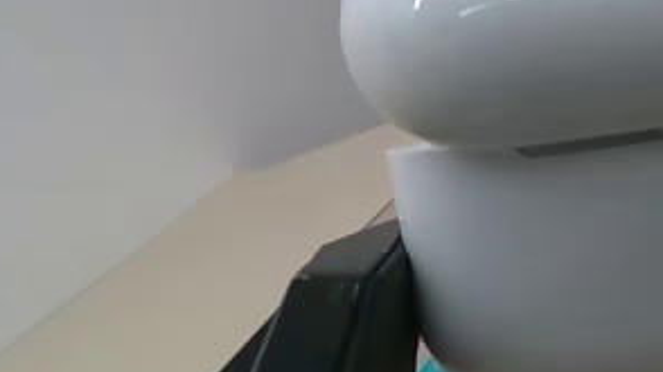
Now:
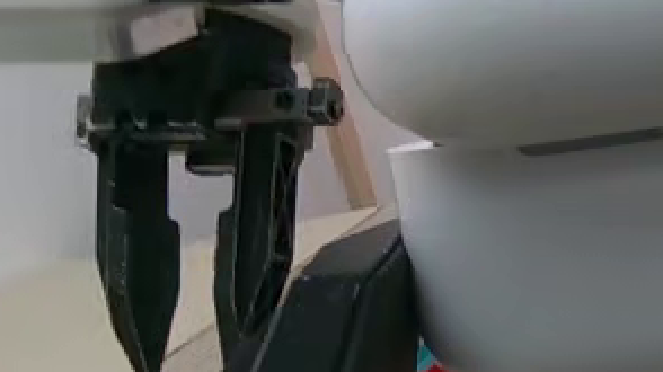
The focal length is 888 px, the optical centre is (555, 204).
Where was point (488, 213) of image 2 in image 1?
moved
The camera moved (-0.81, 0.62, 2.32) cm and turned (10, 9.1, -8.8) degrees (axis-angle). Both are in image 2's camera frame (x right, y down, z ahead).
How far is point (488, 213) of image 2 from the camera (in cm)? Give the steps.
In image 1: it moved, so can't triangulate
Depth by eye ≈ 8.4 cm
